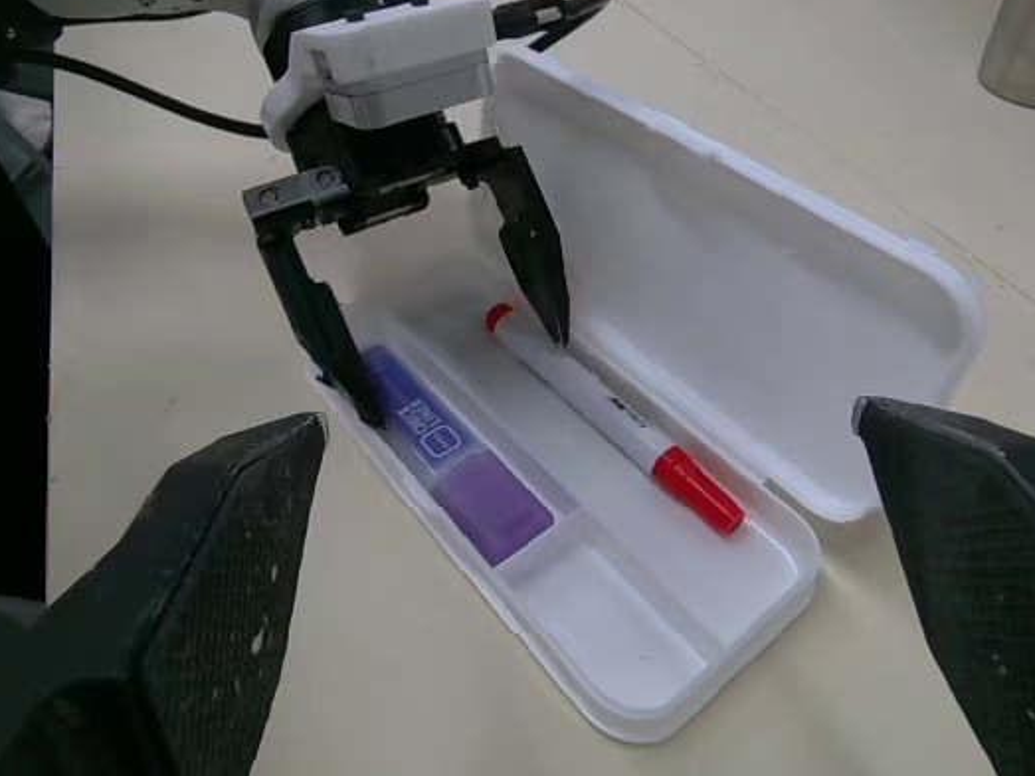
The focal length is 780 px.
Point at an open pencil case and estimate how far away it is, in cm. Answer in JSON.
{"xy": [828, 319], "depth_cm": 22.3}
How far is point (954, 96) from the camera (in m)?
0.45
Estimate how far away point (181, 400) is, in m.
0.30
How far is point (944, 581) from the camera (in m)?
0.08
